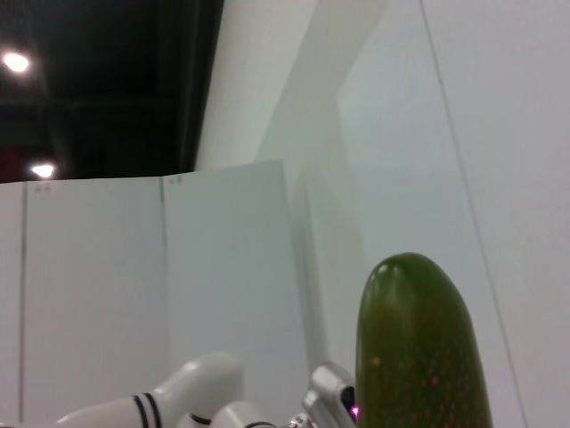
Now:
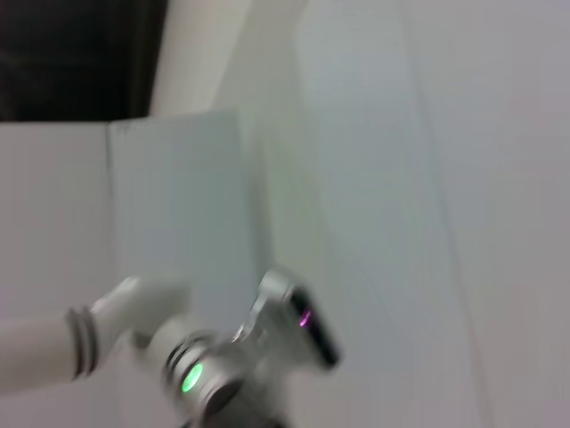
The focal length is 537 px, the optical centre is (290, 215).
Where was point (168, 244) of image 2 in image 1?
[218, 291]
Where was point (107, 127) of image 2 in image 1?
[161, 180]
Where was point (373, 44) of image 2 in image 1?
[415, 113]
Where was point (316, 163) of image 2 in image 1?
[361, 219]
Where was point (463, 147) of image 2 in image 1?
[507, 222]
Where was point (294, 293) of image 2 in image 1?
[343, 393]
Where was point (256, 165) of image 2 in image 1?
[301, 213]
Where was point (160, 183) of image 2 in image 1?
[210, 231]
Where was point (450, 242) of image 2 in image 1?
[498, 314]
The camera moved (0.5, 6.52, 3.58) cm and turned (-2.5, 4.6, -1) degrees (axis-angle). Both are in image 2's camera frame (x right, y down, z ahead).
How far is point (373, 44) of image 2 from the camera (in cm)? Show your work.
In image 1: (415, 113)
Lens distortion: small
With the camera's turn undone = (415, 113) rotated by (2.5, -4.6, 1) degrees = (373, 92)
Disparity in y = 92 - 44 = 48 px
Pixels from centre = 92 - 215 = -123 px
Depth = (focal length * move down - pixels from centre * move ahead) / disparity = (537 * 6.52 - (-123) * 3.58) / 48 = (3501.24 - (-440.34)) / 48 = 3941.58 / 48 = 82.1 cm
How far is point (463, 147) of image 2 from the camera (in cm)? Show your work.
In image 1: (507, 222)
Lens distortion: small
With the camera's turn undone = (507, 222) rotated by (2.5, -4.6, 1) degrees = (458, 202)
Disparity in y = 202 - 147 = 55 px
Pixels from centre = 202 - 215 = -13 px
Depth = (focal length * move down - pixels from centre * move ahead) / disparity = (537 * 6.52 - (-13) * 3.58) / 55 = (3501.24 - (-46.54)) / 55 = 3547.78 / 55 = 64.5 cm
